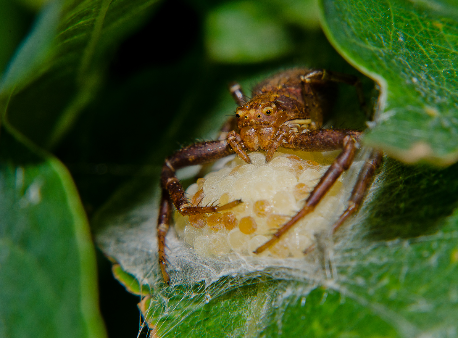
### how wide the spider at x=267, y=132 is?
Somewhere near 1.1cm.

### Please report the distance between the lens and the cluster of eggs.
I'd estimate 2.0cm.

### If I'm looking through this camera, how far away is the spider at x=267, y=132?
Estimated at 2.3cm.

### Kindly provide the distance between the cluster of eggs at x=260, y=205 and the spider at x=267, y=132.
roughly 0.5cm

